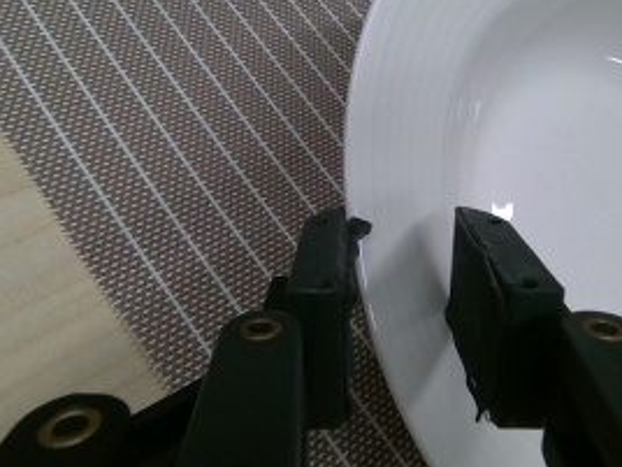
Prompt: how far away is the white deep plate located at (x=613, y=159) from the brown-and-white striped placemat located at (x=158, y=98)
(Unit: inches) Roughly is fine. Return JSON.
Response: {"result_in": 6}

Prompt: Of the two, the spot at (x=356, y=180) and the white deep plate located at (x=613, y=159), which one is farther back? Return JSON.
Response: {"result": "white deep plate located at (x=613, y=159)"}

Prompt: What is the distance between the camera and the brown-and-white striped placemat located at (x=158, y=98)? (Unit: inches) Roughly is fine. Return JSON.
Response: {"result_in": 6}

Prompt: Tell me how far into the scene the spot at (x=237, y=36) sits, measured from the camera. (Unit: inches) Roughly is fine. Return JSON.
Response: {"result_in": 7}

